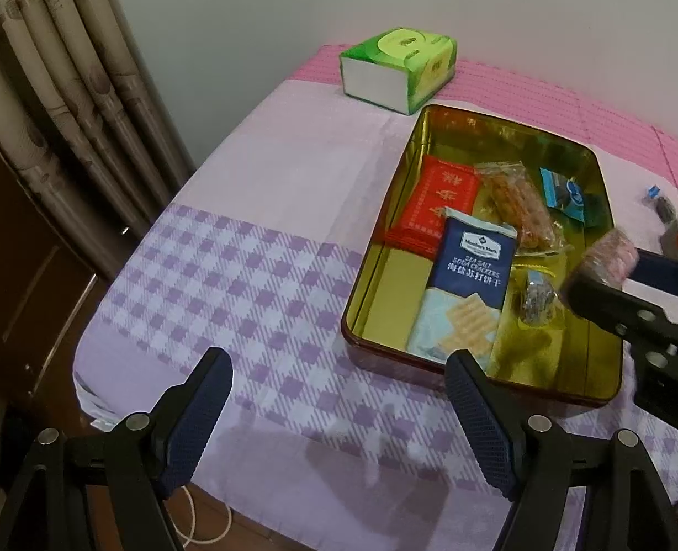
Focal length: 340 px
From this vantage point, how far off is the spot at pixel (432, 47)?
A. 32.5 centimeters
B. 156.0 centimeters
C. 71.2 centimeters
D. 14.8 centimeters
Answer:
A
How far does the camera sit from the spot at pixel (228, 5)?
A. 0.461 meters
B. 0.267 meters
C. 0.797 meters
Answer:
A
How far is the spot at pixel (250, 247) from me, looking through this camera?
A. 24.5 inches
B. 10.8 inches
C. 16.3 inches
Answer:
B
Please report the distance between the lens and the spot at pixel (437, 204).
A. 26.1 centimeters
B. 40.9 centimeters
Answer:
A
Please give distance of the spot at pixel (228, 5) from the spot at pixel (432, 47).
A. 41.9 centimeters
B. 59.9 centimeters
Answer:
A
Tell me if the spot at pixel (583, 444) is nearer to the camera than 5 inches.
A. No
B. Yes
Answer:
B
